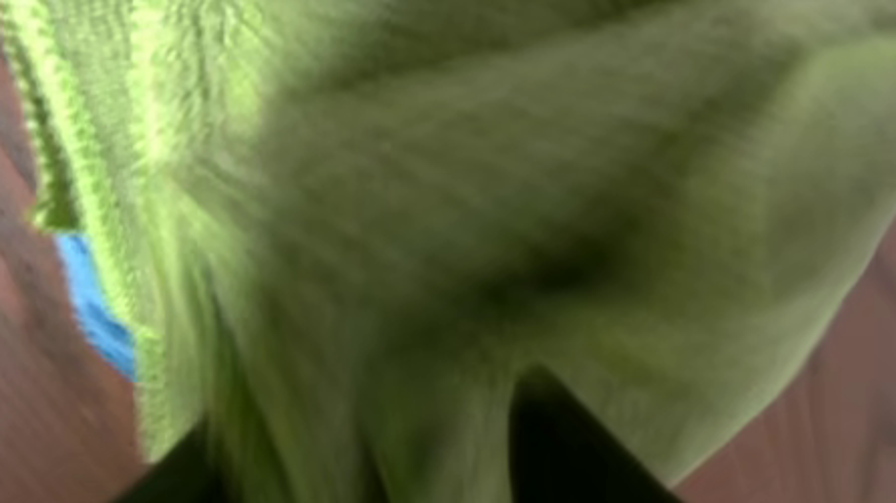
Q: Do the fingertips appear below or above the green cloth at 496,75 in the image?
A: Below
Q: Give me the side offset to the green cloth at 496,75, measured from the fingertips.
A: Right: 1.2 in
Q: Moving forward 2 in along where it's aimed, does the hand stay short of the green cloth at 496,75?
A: Yes
